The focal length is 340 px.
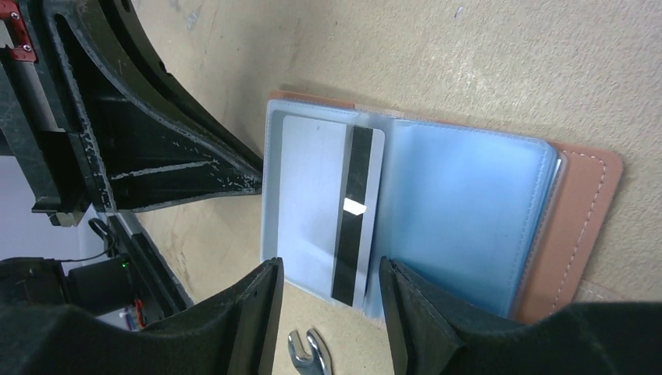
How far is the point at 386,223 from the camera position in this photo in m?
0.14

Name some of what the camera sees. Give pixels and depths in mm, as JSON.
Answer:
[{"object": "reddish-brown cover", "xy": [574, 219], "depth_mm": 107}]

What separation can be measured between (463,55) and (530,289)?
87 millimetres

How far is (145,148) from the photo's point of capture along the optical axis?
17.1cm

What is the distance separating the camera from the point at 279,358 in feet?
0.79

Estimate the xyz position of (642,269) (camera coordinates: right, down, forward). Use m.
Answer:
(0.089, 0.023, 0.097)

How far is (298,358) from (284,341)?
2.2cm

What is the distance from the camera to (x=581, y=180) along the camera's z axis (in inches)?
4.09

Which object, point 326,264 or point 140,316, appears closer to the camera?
point 326,264

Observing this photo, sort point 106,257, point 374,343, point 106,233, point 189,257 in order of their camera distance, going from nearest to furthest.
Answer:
point 374,343
point 189,257
point 106,233
point 106,257

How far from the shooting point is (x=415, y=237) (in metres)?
0.13

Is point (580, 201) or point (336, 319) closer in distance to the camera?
point (580, 201)

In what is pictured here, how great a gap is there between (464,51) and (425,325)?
96 mm

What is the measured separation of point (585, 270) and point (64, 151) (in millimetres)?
213

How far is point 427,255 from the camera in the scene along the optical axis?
0.432ft

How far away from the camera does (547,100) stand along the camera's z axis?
107 millimetres

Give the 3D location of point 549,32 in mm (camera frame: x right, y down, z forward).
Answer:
(66, -49, 104)

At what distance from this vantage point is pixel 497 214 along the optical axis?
0.370 feet
